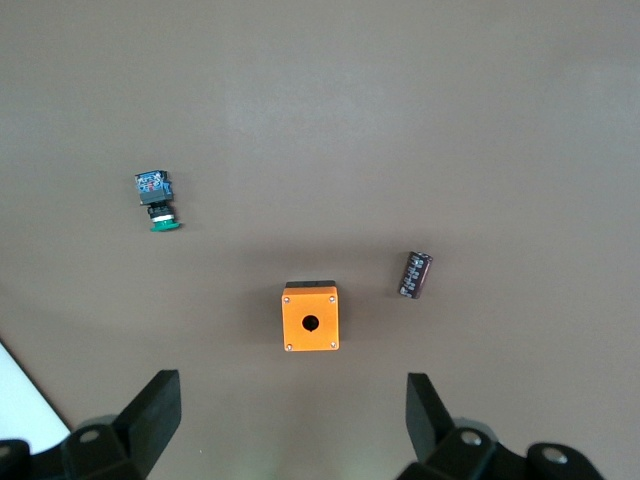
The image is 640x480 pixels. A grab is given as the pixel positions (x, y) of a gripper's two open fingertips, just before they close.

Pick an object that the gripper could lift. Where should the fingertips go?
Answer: [[278, 314], [344, 313]]

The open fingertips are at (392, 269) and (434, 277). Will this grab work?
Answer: Yes

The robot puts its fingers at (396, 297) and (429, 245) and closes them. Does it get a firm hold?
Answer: Yes

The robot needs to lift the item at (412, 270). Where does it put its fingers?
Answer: [[398, 268], [429, 277]]

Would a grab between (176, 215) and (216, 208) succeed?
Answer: No

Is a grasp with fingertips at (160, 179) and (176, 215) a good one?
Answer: No

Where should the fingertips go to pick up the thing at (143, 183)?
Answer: [[142, 171], [179, 228]]

